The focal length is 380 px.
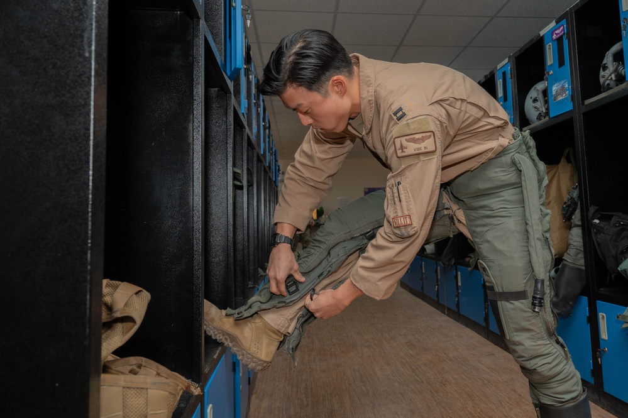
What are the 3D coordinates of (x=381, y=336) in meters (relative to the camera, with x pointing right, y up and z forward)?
(0.48, -0.90, 2.66)

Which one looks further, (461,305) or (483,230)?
(461,305)

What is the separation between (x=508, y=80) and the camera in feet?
7.98

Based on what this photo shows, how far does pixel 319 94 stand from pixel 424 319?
2705 millimetres

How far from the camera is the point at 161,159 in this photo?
0.76 m

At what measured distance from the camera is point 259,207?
273 cm

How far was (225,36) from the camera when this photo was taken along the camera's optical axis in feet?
3.77

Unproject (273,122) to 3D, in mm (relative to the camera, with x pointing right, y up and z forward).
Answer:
(-686, 1457, 6332)

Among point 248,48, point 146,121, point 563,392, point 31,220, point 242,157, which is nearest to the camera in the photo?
point 31,220

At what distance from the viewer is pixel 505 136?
114 cm

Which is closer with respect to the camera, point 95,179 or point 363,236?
point 95,179

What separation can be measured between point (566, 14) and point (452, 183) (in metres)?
1.36

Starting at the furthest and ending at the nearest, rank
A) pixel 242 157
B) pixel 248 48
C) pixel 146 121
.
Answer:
pixel 248 48 → pixel 242 157 → pixel 146 121

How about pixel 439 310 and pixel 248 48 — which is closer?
pixel 248 48

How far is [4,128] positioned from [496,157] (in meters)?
1.13

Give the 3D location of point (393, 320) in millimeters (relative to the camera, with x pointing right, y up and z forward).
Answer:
(667, -936, 3174)

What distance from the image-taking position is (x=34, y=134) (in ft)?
1.16

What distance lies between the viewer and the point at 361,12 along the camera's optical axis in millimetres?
3238

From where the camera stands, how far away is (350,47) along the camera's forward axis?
3.88m

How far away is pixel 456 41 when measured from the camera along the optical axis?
12.4 feet

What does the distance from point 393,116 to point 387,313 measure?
112 inches

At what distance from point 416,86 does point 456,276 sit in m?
2.54

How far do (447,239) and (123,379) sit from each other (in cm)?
352
